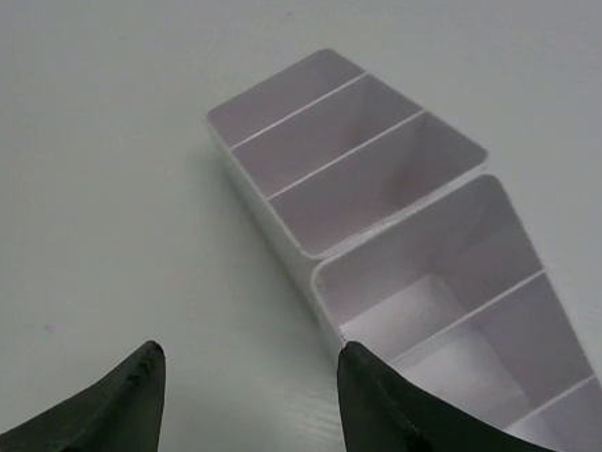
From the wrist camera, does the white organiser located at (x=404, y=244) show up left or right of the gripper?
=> right
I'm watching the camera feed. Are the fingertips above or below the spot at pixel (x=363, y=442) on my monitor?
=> above
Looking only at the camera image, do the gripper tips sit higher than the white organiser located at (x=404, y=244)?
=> no
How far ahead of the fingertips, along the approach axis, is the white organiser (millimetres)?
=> ~100 mm
